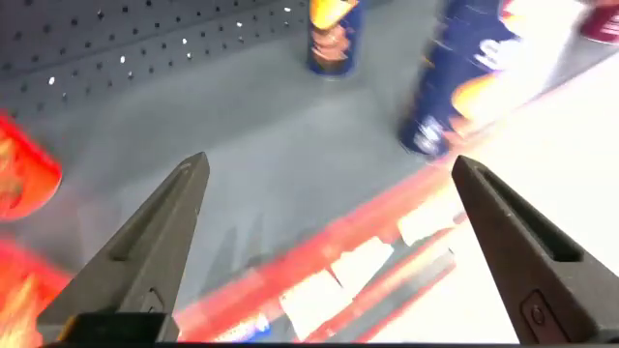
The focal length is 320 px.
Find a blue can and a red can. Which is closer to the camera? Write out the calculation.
Blue can: pixel (476, 43), depth ≈ 22.7 cm
Red can: pixel (601, 24), depth ≈ 45.6 cm
Compare the depths: 22.7 < 45.6
Answer: blue can
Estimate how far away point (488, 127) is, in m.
0.35
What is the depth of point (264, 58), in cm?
43.6
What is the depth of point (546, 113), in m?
0.39
